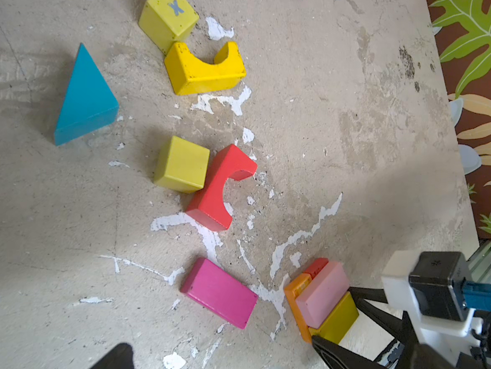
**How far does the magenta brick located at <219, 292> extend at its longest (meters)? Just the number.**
0.063

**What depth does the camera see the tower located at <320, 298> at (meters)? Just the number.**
0.271

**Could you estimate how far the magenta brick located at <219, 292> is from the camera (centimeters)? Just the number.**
22.5

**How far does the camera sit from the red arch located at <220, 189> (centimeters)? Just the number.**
22.0

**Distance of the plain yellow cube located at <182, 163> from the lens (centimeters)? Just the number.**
20.4

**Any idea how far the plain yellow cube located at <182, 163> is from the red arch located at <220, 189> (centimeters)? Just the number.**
3.3

